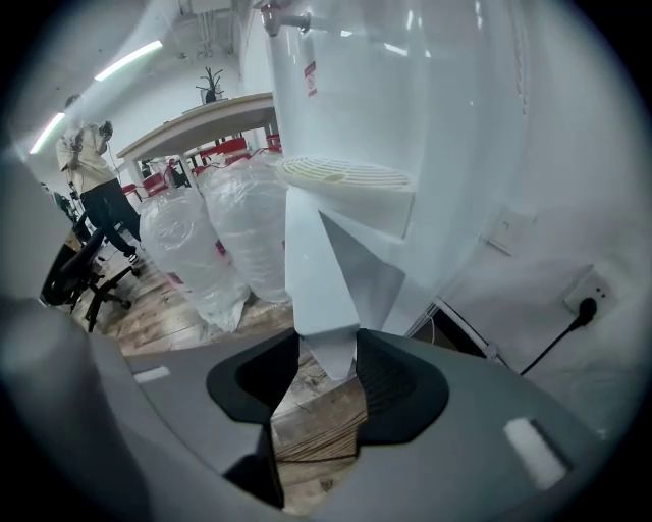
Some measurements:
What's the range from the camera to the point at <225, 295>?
roughly 46.8 centimetres
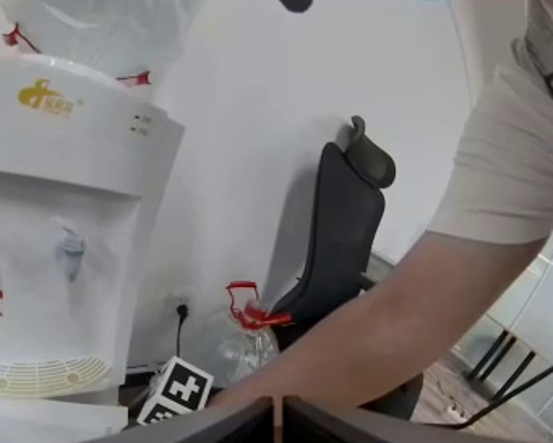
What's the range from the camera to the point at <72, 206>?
roughly 23.0 centimetres
